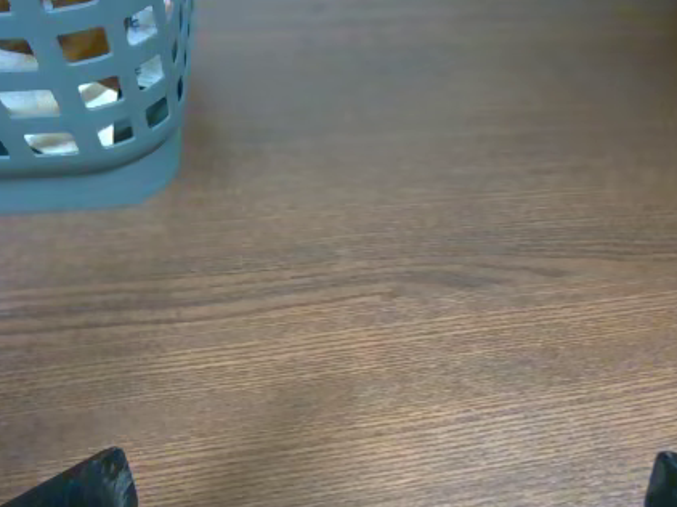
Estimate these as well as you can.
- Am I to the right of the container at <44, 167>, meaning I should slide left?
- yes
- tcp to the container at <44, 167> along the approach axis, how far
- 189 mm
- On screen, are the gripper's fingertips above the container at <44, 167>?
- no
